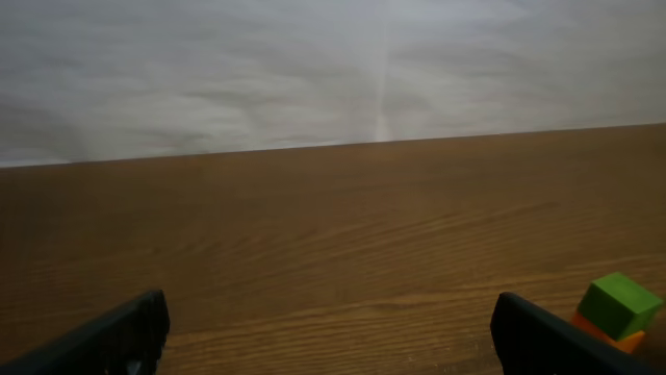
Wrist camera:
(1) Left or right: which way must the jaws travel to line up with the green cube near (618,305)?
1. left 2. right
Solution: 2
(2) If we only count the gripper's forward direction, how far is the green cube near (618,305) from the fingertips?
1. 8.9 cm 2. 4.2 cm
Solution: 1
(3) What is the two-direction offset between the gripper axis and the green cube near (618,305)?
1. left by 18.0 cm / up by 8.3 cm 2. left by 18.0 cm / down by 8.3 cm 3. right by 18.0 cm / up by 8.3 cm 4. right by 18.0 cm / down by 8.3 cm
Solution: 4
